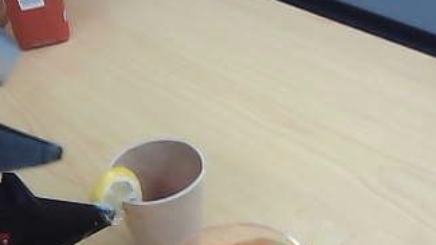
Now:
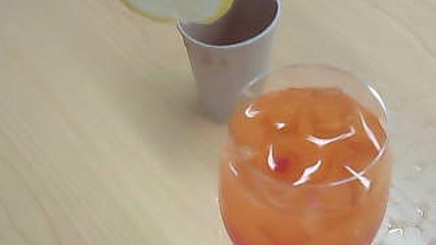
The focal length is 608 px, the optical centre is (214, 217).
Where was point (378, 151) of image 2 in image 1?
out of view
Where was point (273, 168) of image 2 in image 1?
out of view
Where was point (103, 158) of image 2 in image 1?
out of view
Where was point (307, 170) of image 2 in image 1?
out of view
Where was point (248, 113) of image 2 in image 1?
out of view
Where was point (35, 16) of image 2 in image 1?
out of view
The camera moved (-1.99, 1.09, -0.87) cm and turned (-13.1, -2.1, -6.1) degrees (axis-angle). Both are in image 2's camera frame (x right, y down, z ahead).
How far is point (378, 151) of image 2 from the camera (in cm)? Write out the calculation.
Match in image 1: out of view, so can't triangulate
Depth ≈ 24.8 cm
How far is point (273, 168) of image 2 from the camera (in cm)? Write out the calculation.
Match in image 1: out of view, so can't triangulate
Depth ≈ 25.0 cm
